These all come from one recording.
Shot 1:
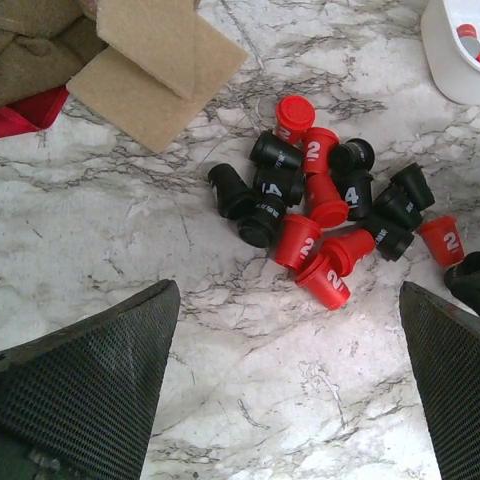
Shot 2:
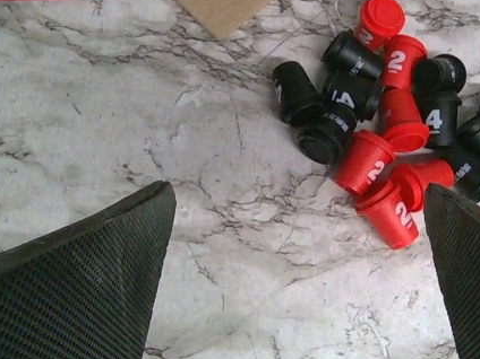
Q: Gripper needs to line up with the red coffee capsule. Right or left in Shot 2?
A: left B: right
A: B: right
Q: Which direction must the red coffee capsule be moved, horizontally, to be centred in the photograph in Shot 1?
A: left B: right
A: A: left
